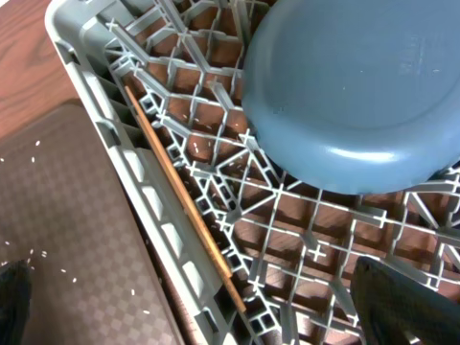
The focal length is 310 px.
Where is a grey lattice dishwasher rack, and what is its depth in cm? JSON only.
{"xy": [152, 44], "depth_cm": 37.1}
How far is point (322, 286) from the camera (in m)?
0.312
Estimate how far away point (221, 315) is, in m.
0.280
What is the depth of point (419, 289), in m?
0.070
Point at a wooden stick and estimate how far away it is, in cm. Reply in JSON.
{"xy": [170, 171], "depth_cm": 33.7}
